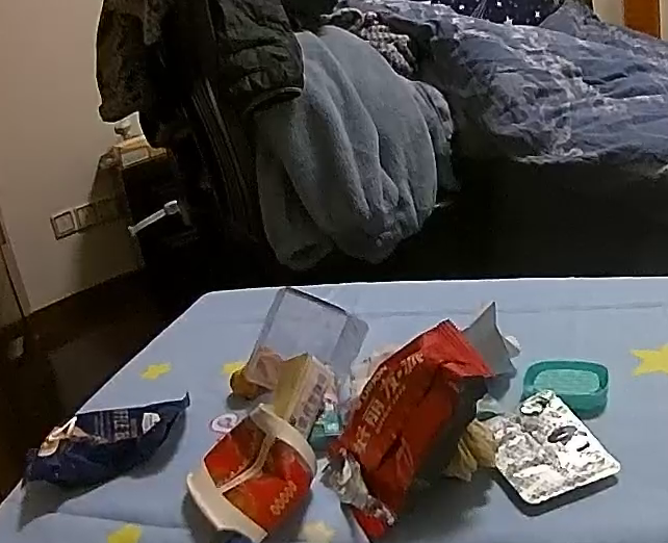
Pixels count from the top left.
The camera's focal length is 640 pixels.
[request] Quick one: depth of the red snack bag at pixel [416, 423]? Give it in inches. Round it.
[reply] Looks like 12 inches.
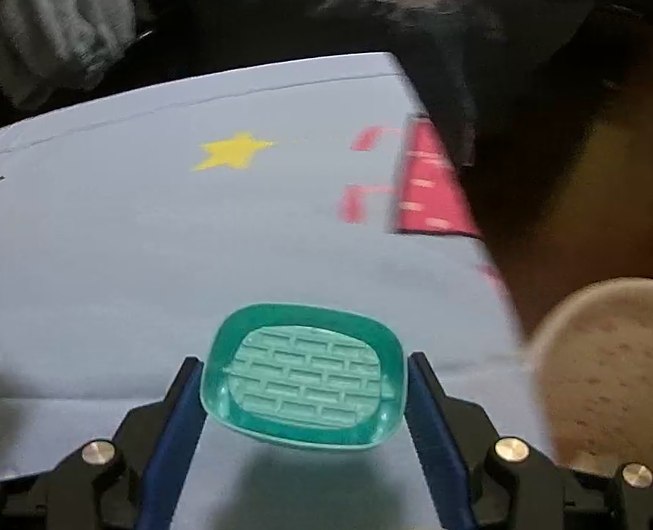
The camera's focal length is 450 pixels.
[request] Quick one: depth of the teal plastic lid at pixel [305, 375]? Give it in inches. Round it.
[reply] Looks like 5 inches.
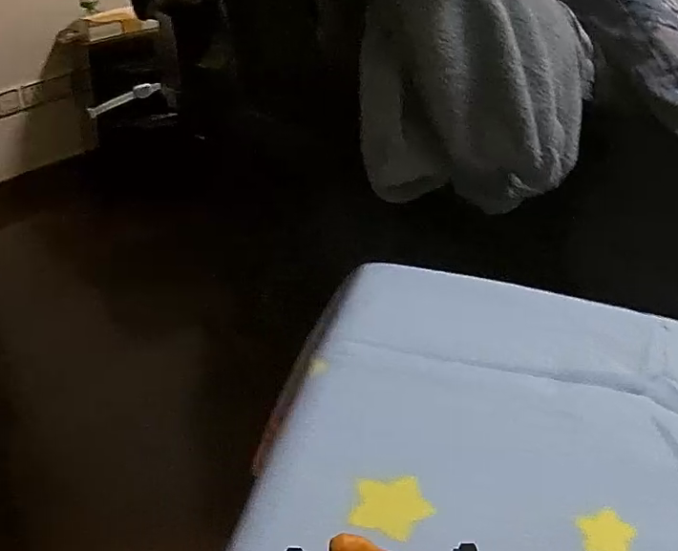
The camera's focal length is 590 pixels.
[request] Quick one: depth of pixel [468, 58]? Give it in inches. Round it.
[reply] Looks like 21 inches.
